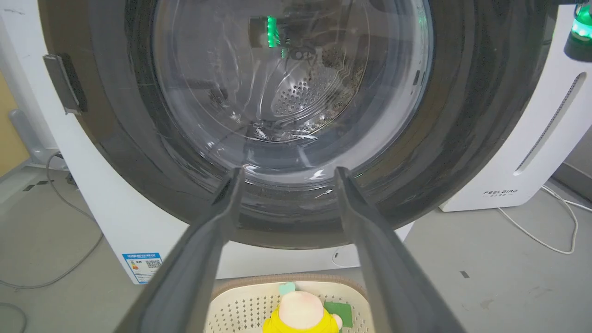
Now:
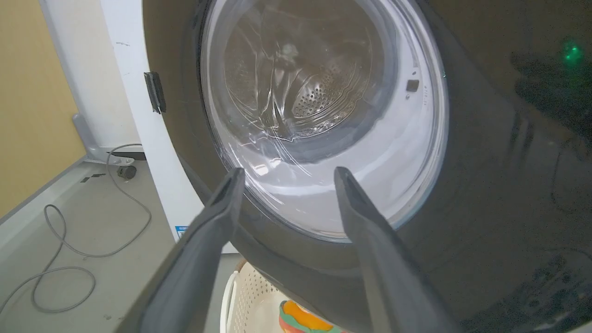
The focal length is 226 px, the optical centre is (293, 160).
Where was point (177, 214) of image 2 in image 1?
[122, 241]
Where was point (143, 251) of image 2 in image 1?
[88, 280]
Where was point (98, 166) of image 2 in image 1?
[44, 171]
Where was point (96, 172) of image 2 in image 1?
[43, 178]
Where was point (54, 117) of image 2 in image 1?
out of view
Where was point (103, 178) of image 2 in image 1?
[48, 186]
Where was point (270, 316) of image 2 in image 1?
out of view
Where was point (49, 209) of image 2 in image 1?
out of view
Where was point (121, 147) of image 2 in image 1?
hidden
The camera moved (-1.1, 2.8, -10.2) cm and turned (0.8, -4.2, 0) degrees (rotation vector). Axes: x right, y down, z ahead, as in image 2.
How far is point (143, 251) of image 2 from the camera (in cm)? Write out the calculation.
Match in image 1: (88, 280)
Lens distortion: too large to triangulate
Depth by eye ≈ 63.7 cm
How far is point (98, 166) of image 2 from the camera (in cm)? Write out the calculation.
Match in image 1: (44, 171)
Lens distortion: too large to triangulate
Depth by eye ≈ 96.5 cm
